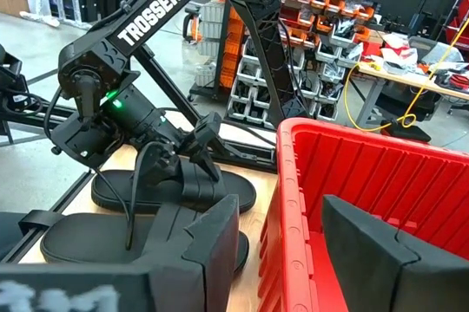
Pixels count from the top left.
**How far is the strap at (39,219) beyond where the jaws currently end, along the gripper axis?**
About 24.7 centimetres.

**The strap at (39,219) — how much sideways and how much up or down to line up?**
Left: 31.8 centimetres / down: 16.9 centimetres.

